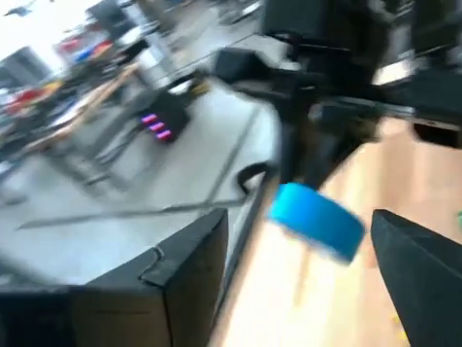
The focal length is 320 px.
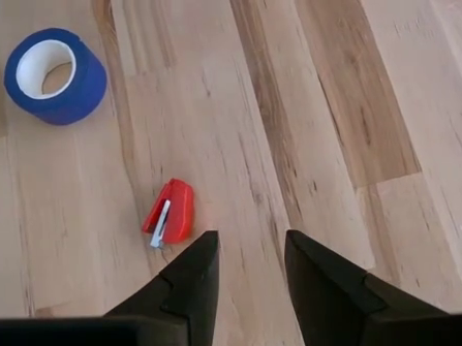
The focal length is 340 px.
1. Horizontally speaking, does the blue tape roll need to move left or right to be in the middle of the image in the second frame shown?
Right.
